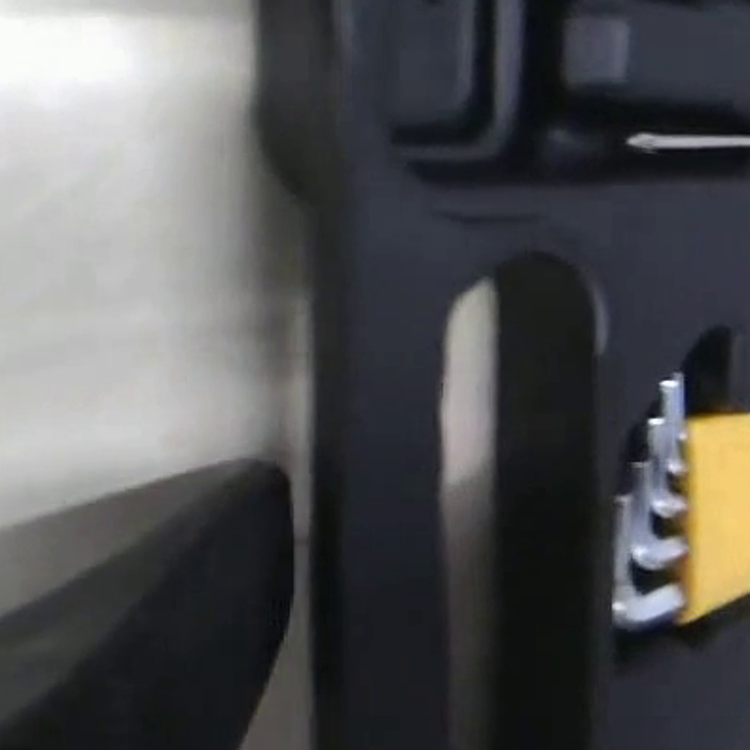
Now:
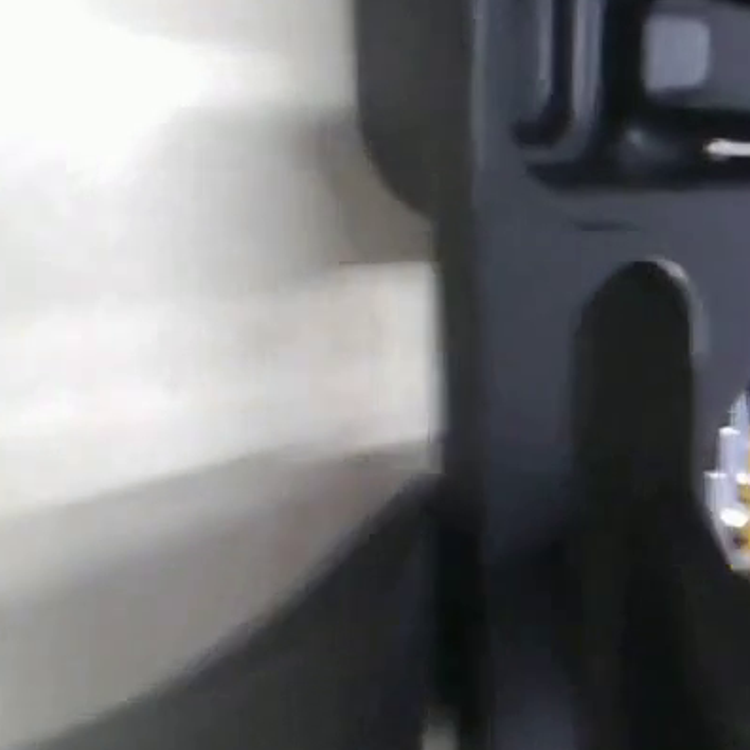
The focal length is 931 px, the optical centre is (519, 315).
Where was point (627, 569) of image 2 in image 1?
on the gripper
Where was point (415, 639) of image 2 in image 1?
on the gripper
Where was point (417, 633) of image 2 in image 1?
on the gripper
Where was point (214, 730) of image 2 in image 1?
on the gripper
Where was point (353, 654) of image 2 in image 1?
on the gripper
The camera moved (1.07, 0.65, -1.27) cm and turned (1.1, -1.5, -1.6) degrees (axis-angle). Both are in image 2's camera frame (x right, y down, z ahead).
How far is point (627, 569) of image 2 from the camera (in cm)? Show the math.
Same point in image 1: it moves with the camera, so can't triangulate
Depth by eye ≈ 11.2 cm
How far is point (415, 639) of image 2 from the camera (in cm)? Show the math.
Same point in image 1: it moves with the camera, so can't triangulate
Depth by eye ≈ 8.8 cm
